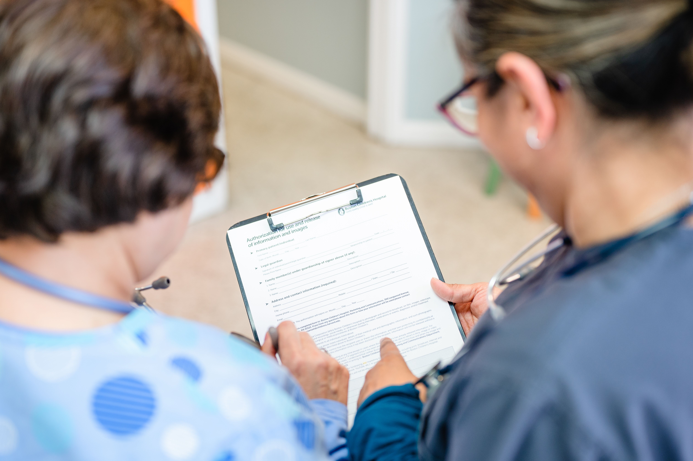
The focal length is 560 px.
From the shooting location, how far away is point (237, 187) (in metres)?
2.47

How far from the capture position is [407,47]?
8.39 feet

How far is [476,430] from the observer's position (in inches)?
20.6

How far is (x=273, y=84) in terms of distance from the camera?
11.1 feet

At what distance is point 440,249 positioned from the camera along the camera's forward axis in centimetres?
213

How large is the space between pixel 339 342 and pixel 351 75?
2.29 meters

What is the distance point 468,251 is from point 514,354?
1658 millimetres

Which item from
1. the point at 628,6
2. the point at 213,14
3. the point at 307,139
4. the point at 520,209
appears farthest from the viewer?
the point at 307,139

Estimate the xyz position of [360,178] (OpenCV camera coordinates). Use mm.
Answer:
(63, -236, 2518)

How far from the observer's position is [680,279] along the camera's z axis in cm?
48

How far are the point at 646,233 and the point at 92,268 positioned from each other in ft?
1.72

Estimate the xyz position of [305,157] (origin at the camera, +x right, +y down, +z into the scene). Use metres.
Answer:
(-0.20, -0.36, 2.71)

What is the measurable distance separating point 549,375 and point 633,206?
0.57 feet

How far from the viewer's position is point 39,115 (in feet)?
1.53

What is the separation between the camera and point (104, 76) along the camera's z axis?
0.47 m

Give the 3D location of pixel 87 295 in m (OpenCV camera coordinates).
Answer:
(-0.25, 0.06, 0.53)

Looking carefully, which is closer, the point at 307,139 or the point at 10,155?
the point at 10,155

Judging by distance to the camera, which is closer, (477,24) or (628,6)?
(628,6)

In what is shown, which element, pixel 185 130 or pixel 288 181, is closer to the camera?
pixel 185 130

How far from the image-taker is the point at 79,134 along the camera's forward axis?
469mm

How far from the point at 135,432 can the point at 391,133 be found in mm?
2423

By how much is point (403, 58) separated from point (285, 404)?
228 cm

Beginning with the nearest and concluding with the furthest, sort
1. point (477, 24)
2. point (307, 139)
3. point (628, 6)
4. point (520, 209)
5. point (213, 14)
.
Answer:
point (628, 6) → point (477, 24) → point (213, 14) → point (520, 209) → point (307, 139)
